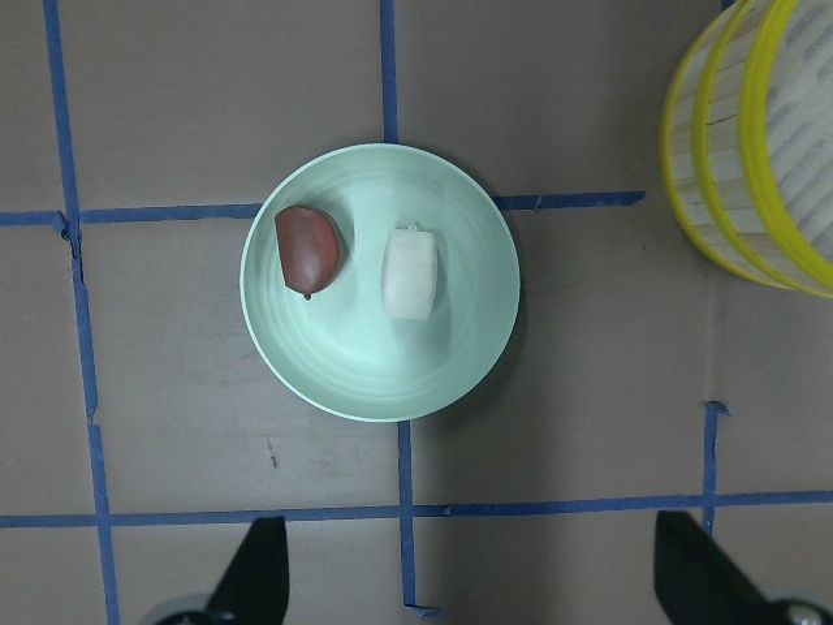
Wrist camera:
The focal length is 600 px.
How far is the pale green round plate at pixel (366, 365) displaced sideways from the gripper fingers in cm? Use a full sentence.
The lateral offset of the pale green round plate from the gripper fingertips is 5.6 centimetres left.
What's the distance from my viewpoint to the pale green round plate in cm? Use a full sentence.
Looking through the camera, the pale green round plate is about 46.1 centimetres away.
